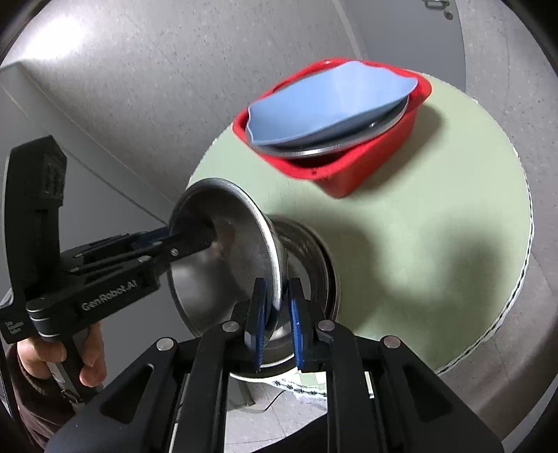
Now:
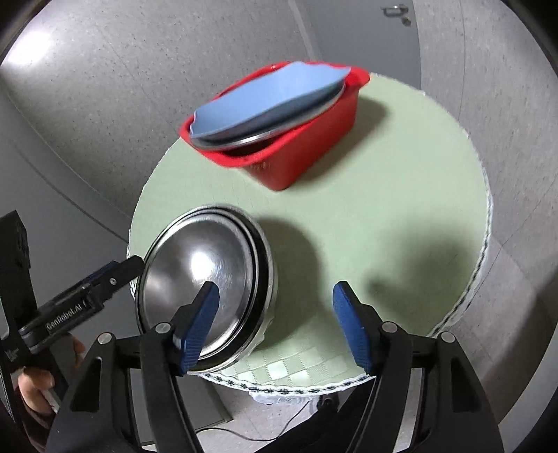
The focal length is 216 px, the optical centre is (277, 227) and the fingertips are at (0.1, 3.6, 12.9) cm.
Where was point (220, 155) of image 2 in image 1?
[284, 164]
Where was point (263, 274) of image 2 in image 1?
[332, 283]
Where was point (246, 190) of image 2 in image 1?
[304, 194]
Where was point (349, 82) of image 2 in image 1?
[413, 95]
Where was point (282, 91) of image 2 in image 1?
[342, 96]
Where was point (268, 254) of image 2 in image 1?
[332, 264]
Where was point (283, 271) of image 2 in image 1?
[345, 281]
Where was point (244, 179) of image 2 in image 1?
[302, 183]
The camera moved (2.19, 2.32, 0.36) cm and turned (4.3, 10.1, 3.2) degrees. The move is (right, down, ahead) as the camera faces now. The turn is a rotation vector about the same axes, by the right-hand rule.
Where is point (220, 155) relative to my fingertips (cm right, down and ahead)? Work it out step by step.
Match in image 1: (284, 164)
Lens distortion: too large to triangulate
Estimated depth ≈ 18.0 cm
Right of the camera ≈ -5.0 cm
Down from the camera ≈ -6.4 cm
From the fingertips = (right, down, depth) − fingertips = (-5.0, -6.4, 18.0) − (0.1, 3.6, 12.9) = (-5.1, -10.0, 5.1) cm
Between the fingers? no
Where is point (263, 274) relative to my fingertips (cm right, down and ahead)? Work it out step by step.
Match in image 1: (332, 283)
Lens distortion: too large to triangulate
Estimated depth ≈ 13.1 cm
Right of the camera = (x − centre x) × depth ÷ focal length = (263 − 277) × 13.1 ÷ 216 = -0.8 cm
Down from the camera = (y − centre y) × depth ÷ focal length = (274 − 227) × 13.1 ÷ 216 = 2.9 cm
From the fingertips = (right, down, depth) − fingertips = (-0.8, 2.9, 13.1) − (0.1, 3.6, 12.9) = (-0.9, -0.7, 0.2) cm
Between the fingers? yes
